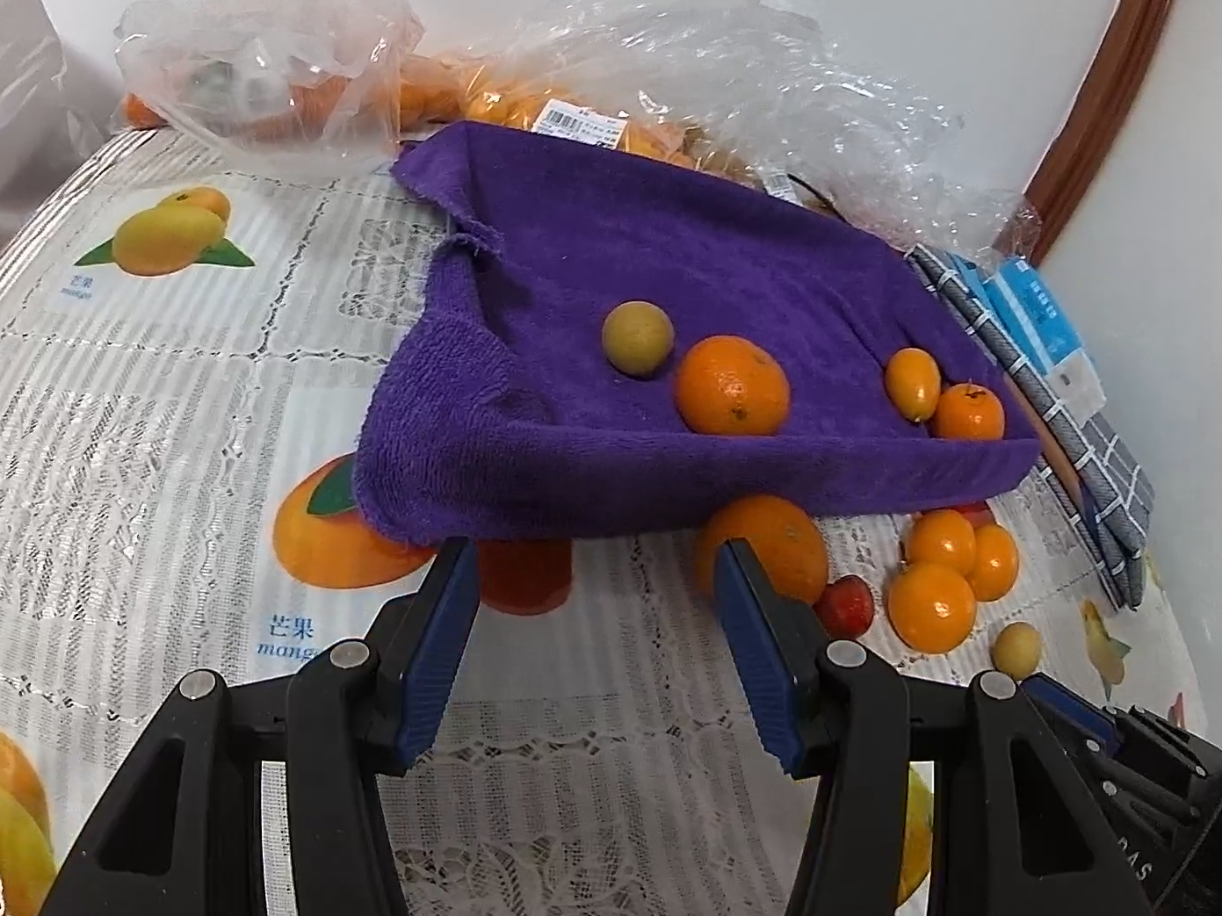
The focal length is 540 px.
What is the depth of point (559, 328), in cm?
20.6
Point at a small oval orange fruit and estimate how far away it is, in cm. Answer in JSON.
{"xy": [969, 410], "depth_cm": 23.0}
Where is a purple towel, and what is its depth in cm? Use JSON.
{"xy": [501, 426], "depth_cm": 11.8}
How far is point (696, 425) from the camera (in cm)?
18.2
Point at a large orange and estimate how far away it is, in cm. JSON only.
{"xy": [730, 386], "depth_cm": 17.5}
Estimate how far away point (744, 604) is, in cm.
9.4
